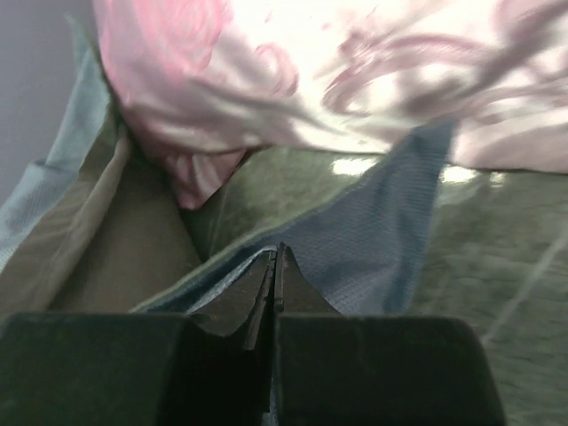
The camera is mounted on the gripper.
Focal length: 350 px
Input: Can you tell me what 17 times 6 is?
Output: 102
Input: Estimate how far from the lens pixel (317, 155) is. Answer in centimeters. No need to be exact. Leave out the unit.
Output: 32
Input: Let me know the depth of the spot at (382, 231). Answer in centimeters. No need to be exact. Leave out the unit.
Output: 21
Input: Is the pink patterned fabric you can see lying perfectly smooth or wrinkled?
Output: Wrinkled
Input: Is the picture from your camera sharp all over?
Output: No, the image is rather soft and grainy, with blurry areas.
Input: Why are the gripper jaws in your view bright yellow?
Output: They aren't yellow; they're black.
